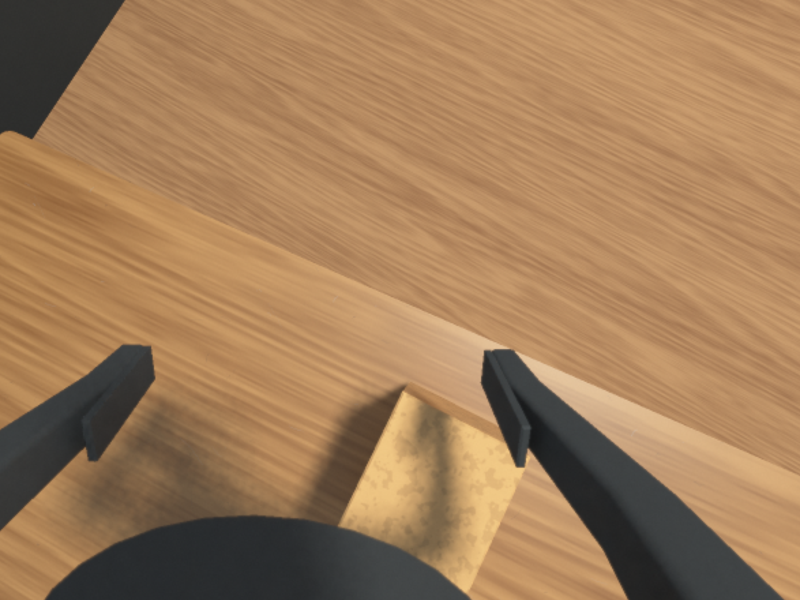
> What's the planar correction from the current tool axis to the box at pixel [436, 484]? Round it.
right: 4 centimeters / down: 6 centimeters
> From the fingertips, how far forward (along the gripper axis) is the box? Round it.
~2 centimeters
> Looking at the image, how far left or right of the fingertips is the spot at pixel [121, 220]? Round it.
left: 13 centimeters
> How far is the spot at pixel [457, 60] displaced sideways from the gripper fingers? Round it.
right: 7 centimeters
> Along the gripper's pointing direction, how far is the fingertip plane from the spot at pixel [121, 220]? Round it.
~18 centimeters
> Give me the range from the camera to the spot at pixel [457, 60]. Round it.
~30 centimeters
